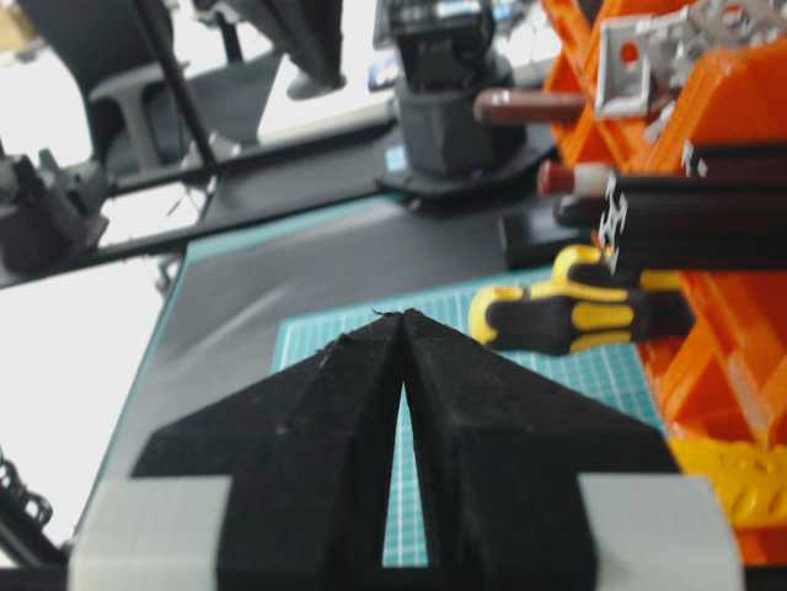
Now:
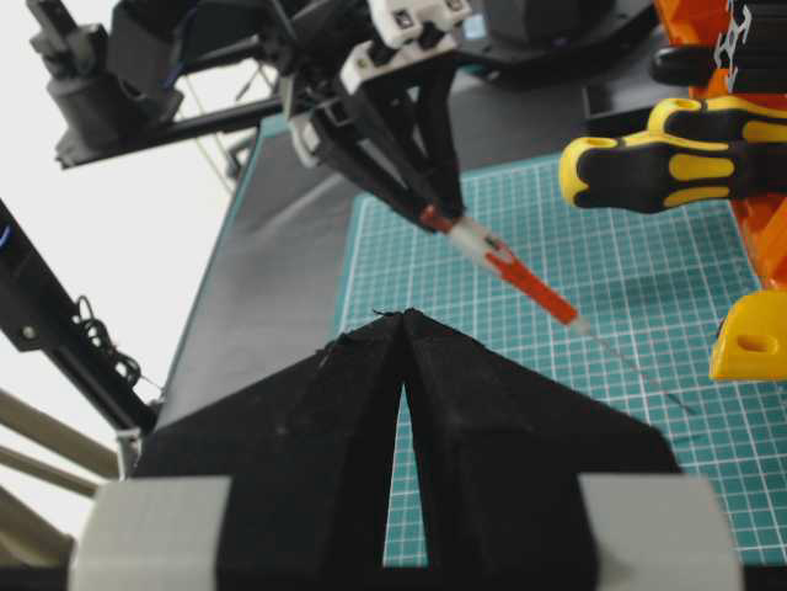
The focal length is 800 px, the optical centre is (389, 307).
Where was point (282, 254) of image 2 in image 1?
[205, 382]
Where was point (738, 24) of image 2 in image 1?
[617, 209]
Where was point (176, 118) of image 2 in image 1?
[101, 244]
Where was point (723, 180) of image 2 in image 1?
[624, 327]
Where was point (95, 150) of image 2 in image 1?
[16, 274]
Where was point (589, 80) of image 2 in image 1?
[505, 210]
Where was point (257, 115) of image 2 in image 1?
[184, 239]
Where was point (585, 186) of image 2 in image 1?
[494, 334]
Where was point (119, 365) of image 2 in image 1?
[30, 504]
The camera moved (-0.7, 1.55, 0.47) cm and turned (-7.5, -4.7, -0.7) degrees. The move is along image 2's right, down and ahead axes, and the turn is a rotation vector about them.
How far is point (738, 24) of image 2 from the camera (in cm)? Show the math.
Match in image 1: (617, 209)
Lens distortion: small
Corrected for the turn = (617, 209) rotated by (7.5, 4.7, 0.7) degrees = (699, 99)
Disparity in y = 99 - 24 = 75 px
Pixels from centre = 99 - 307 = -208 px
Depth = (focal length · move down - pixels from centre · move ahead) / disparity = (800 · 1.55 - (-208) · 0.47) / 75 = (1240 - (-97.76)) / 75 = 1337.76 / 75 = 17.8 cm
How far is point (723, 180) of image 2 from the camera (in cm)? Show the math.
Match in image 1: (624, 327)
Lens distortion: small
Corrected for the turn = (624, 327) rotated by (7.5, 4.7, 0.7) degrees = (699, 224)
Disparity in y = 224 - 180 = 44 px
Pixels from centre = 224 - 307 = -83 px
Depth = (focal length · move down - pixels from centre · move ahead) / disparity = (800 · 1.55 - (-83) · 0.47) / 44 = (1240 - (-39.01)) / 44 = 1279.01 / 44 = 29.1 cm
